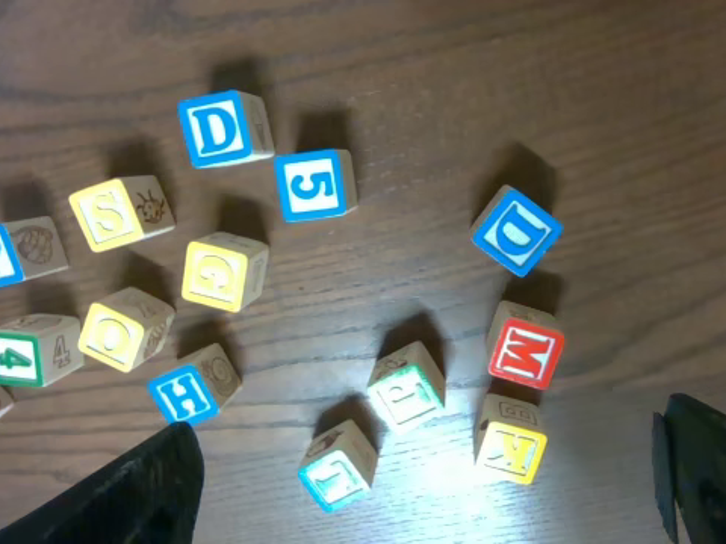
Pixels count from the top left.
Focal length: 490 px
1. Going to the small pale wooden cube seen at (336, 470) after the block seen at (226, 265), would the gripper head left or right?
right
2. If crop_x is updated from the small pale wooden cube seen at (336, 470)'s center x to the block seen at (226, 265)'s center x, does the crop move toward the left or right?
left
